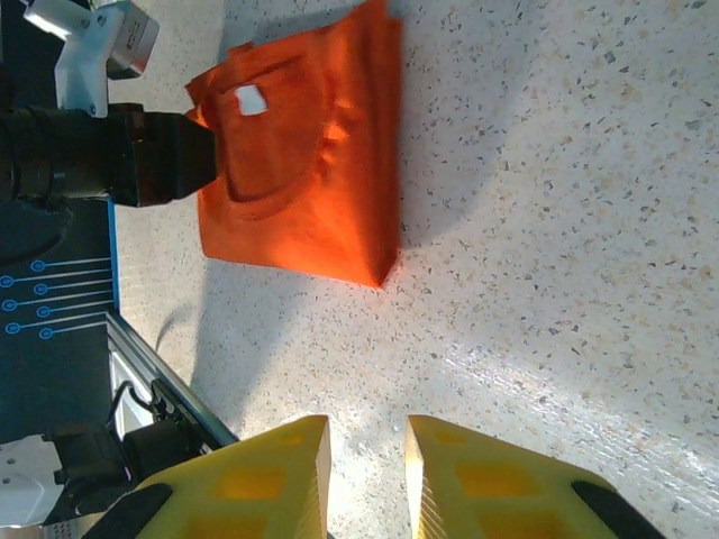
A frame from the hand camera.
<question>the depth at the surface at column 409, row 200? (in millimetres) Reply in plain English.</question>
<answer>It's 245 mm away.</answer>
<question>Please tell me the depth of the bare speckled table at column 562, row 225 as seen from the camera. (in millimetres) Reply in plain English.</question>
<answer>Estimated at 188 mm.</answer>
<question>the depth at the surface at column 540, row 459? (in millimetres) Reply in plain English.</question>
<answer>It's about 70 mm away.</answer>
